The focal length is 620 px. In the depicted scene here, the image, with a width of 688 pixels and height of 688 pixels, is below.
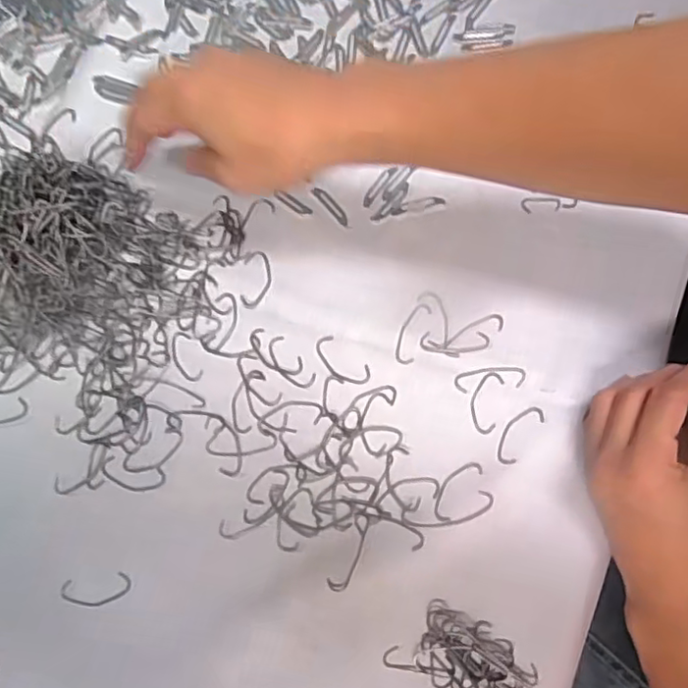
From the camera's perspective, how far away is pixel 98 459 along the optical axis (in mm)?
367

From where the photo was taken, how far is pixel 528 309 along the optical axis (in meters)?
0.377

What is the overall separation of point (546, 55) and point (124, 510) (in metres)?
0.310

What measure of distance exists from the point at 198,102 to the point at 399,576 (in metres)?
0.258

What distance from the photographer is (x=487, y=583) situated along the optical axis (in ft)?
1.040

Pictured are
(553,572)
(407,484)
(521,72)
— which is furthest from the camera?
(407,484)

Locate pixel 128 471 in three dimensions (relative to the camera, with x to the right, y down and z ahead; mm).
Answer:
(-125, 76, 363)

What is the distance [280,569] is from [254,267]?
0.611 feet

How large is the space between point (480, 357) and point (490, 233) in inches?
3.13

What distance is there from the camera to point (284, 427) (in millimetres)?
364

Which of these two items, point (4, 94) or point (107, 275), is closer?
point (107, 275)

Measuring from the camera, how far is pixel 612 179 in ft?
0.926

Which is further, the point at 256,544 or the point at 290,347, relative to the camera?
the point at 290,347

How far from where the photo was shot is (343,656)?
31.1cm

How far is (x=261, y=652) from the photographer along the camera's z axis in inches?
12.45

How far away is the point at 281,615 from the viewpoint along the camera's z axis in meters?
0.322

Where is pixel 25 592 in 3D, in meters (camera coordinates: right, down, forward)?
(-0.179, 0.141, 0.342)

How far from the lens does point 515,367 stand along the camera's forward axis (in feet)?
1.197

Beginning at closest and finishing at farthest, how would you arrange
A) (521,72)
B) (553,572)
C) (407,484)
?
(521,72) < (553,572) < (407,484)

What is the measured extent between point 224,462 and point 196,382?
0.053 meters

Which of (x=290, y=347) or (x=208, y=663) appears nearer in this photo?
(x=208, y=663)

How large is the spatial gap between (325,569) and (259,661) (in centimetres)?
6.0

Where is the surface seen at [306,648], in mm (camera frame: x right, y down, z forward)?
(-21, 165, 313)
